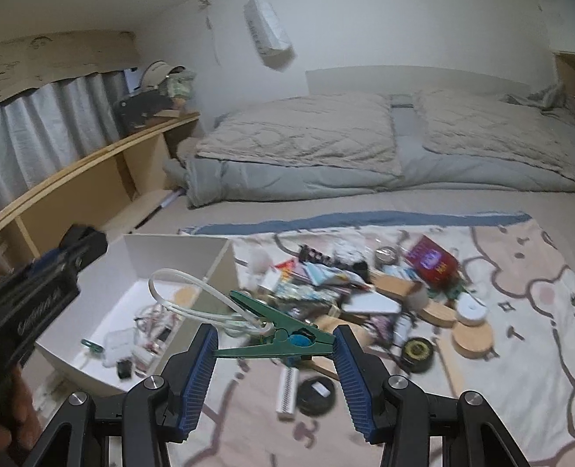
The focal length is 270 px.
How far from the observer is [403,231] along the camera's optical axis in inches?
20.78

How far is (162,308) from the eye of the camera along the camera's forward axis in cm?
45.6

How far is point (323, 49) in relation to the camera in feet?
3.262

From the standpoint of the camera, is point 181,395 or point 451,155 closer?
point 181,395

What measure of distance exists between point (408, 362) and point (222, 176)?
2.542 feet

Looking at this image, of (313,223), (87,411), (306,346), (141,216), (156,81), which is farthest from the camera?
(156,81)

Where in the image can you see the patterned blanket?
[536,355]

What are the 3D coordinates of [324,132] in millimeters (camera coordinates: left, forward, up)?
(-128, 872, 347)

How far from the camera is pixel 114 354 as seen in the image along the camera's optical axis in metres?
0.350

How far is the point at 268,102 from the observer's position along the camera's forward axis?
1.166 metres

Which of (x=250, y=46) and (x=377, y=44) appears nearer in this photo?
(x=377, y=44)

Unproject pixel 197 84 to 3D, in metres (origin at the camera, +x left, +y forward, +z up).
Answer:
(0.439, 1.165, 0.769)

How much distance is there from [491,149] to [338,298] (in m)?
0.798

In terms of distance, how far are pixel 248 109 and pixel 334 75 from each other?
0.412m

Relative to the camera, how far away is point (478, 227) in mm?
486

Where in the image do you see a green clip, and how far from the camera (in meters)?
(280, 337), 0.108 meters

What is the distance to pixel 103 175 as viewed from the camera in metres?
0.933

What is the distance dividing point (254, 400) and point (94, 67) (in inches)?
55.82

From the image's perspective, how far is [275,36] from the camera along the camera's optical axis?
0.911 metres
